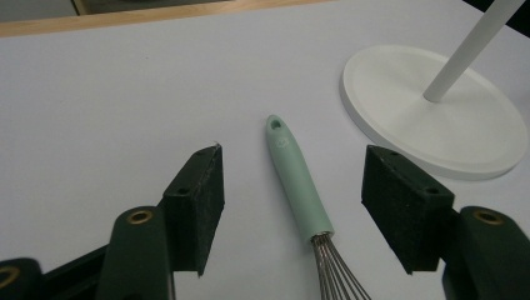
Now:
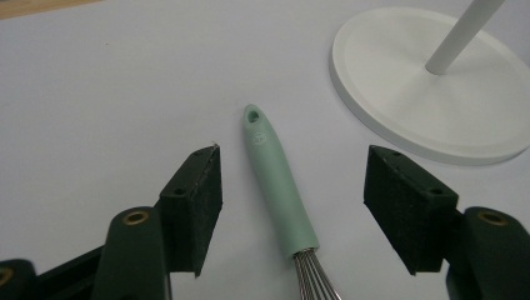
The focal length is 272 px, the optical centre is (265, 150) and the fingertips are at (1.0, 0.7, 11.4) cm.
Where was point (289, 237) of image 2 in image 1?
[306, 221]
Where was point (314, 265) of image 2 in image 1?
[331, 249]
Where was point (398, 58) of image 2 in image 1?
[399, 86]
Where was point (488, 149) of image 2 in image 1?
[479, 166]
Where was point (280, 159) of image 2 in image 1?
[300, 159]
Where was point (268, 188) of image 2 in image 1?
[289, 182]
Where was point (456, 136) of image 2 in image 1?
[451, 154]
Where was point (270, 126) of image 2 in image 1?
[290, 133]
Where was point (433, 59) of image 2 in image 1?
[429, 89]
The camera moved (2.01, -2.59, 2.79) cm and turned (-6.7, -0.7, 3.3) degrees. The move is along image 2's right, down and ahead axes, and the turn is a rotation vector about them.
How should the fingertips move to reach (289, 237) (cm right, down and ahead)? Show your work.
Match in image 1: (306, 221)
Lens distortion: small
With the camera's turn undone = (306, 221) rotated by (6.7, 0.7, -3.3) degrees = (311, 186)
Parallax in y = 186 - 237 = -51 px
Pixels from centre = 186 - 150 = 36 px
Depth = (focal length × move down - pixels from centre × move ahead) / parallax = (272 × (-2.59) - 36 × 2.79) / (-51) = (-704.48 - 100.44) / (-51) = -804.92 / (-51) = 15.8 cm
Right of the camera = (x - centre x) × depth / focal length = (289 - 265) × 15.8 / 272 = 1.4 cm
Down from the camera = (y - centre y) × depth / focal length = (237 - 150) × 15.8 / 272 = 5.1 cm
From the fingertips = (right, down, depth) - fingertips = (1.4, 5.1, 15.8) - (1.0, 0.7, 11.4) = (0.4, 4.4, 4.4) cm
Between the fingers? no
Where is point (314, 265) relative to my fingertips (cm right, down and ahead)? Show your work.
Match in image 1: (331, 249)
Lens distortion: small
With the camera's turn undone = (331, 249) rotated by (6.7, 0.7, -3.3) degrees = (337, 211)
Parallax in y = 211 - 265 = -54 px
Pixels from centre = 211 - 150 = 61 px
Depth = (focal length × move down - pixels from centre × move ahead) / parallax = (272 × (-2.59) - 61 × 2.79) / (-54) = (-704.48 - 170.19) / (-54) = -874.67 / (-54) = 16.2 cm
Right of the camera = (x - centre x) × depth / focal length = (314 - 265) × 16.2 / 272 = 2.9 cm
Down from the camera = (y - centre y) × depth / focal length = (265 - 150) × 16.2 / 272 = 6.8 cm
From the fingertips = (right, down, depth) - fingertips = (2.9, 6.8, 16.2) - (1.0, 0.7, 11.4) = (1.9, 6.1, 4.8) cm
Between the fingers? no
